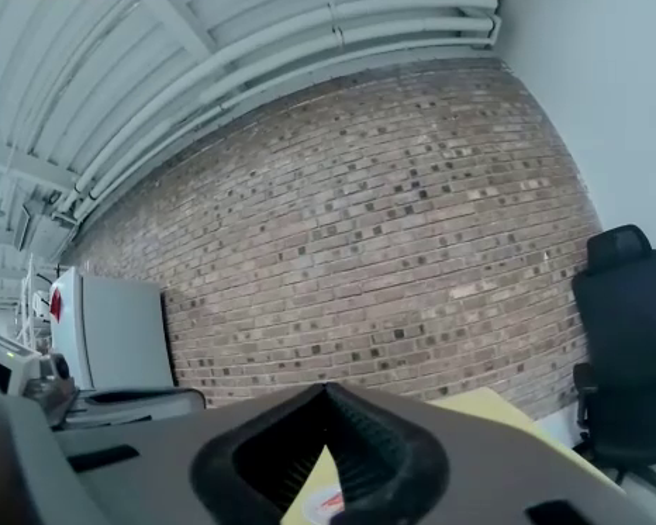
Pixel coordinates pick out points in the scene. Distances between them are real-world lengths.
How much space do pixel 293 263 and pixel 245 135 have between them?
0.974m

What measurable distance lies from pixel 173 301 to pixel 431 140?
1.802 m

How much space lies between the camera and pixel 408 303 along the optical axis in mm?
882

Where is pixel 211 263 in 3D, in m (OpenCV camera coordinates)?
(-0.682, 0.001, 1.153)

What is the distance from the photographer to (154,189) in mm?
1451

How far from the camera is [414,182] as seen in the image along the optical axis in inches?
38.03

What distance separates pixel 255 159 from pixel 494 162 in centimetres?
133.9

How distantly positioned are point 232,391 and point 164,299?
0.793 metres

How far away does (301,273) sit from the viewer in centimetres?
101.4

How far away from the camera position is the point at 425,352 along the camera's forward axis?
0.827 meters

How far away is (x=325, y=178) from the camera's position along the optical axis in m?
1.074

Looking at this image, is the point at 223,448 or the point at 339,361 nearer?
the point at 223,448

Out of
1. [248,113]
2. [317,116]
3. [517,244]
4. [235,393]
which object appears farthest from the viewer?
[248,113]

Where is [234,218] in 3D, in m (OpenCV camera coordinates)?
(-0.542, -0.260, 1.167)

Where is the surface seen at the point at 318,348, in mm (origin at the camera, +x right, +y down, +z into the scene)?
(-42, 399, 935)

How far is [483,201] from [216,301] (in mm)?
1489

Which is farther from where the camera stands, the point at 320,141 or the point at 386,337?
the point at 320,141

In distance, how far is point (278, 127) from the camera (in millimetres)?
1219

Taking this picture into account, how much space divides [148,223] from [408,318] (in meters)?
1.951

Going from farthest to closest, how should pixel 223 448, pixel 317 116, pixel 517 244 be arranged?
pixel 317 116 → pixel 517 244 → pixel 223 448

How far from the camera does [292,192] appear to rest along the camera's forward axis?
1.106 meters

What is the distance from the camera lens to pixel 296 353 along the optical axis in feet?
3.129

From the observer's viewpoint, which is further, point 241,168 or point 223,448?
point 241,168
